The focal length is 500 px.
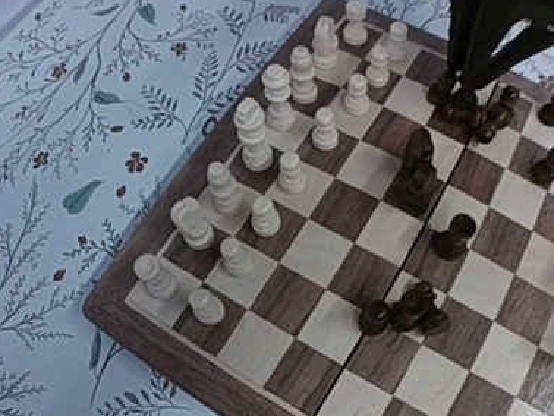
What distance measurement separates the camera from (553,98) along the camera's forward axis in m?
0.280

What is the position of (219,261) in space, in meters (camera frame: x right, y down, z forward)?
(-0.032, 0.029, 0.273)

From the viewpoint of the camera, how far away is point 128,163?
338 mm

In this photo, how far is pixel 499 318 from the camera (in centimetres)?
24.4

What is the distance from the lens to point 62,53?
0.397 m

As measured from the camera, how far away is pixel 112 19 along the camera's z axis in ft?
1.341

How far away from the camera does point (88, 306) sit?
10.57 inches

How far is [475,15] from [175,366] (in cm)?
24.5

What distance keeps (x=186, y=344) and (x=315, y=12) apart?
25.1 centimetres

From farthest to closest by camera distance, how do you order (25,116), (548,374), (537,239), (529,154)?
(25,116) → (529,154) → (537,239) → (548,374)

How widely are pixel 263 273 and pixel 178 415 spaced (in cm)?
9.5

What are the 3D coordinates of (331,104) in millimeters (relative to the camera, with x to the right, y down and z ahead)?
(35, -66, 313)

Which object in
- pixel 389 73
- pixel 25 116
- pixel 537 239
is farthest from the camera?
pixel 25 116

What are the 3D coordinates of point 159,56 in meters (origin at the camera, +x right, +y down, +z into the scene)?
(-0.094, -0.122, 0.381)

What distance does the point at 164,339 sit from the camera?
0.256m

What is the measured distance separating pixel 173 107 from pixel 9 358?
8.20 inches

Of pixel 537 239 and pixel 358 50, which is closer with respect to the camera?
pixel 537 239

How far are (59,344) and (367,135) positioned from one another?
231mm

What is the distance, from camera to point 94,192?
0.330m

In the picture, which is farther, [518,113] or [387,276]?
[518,113]

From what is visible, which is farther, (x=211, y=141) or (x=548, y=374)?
(x=211, y=141)

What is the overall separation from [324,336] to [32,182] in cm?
24.0

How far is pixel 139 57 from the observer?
0.383m
